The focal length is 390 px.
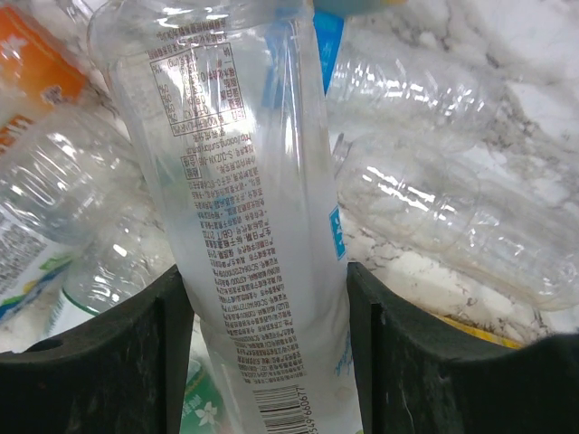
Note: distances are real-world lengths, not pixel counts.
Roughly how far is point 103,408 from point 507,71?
335 millimetres

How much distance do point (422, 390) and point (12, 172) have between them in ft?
0.83

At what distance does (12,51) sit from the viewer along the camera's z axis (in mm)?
216

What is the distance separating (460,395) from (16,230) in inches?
9.75

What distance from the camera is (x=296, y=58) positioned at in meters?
0.09

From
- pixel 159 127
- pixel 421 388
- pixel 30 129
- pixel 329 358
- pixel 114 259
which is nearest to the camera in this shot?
pixel 421 388

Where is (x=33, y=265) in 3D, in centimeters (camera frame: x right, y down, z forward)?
(-15.2, 2.9, 23.0)

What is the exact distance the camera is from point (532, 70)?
0.30m

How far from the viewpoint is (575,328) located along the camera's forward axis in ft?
1.03

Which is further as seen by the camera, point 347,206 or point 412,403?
point 347,206

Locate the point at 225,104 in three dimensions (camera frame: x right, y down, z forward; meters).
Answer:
(-0.015, -0.026, 0.091)

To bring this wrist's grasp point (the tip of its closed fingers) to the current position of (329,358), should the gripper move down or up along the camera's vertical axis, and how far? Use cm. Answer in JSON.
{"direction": "down", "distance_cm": 2.4}

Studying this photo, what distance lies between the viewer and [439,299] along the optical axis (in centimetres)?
30.6

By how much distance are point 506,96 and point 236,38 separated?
10.99 inches

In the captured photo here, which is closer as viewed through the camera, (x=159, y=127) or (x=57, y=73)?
(x=159, y=127)

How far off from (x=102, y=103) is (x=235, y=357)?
239 mm

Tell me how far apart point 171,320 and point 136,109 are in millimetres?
55

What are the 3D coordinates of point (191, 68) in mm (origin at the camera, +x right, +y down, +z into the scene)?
(-22, -34, 89)

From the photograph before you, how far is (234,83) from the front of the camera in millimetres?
91

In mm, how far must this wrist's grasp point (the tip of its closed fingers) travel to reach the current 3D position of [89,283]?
153

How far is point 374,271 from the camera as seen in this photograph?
0.30m

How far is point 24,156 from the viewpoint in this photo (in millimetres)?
230

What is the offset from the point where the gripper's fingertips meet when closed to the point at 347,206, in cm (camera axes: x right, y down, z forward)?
(5.1, -2.7, 14.8)

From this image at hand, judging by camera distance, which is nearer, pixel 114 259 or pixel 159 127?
pixel 159 127

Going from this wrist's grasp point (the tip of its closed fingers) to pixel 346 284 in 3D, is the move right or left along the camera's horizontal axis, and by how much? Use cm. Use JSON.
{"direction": "right", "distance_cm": 2.5}

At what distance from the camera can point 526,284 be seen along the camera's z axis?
0.27m

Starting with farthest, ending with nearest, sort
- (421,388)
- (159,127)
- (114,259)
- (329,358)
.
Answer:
(114,259)
(329,358)
(159,127)
(421,388)
